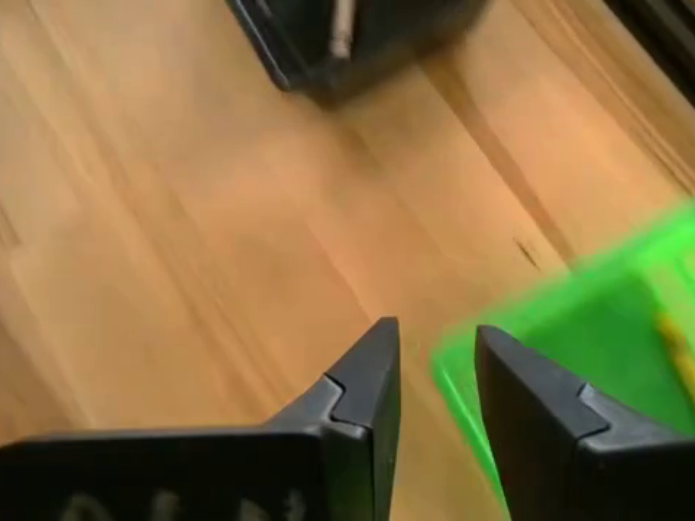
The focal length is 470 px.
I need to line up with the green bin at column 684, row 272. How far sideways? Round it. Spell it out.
four inches right
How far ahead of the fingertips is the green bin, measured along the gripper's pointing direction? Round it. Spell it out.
three inches
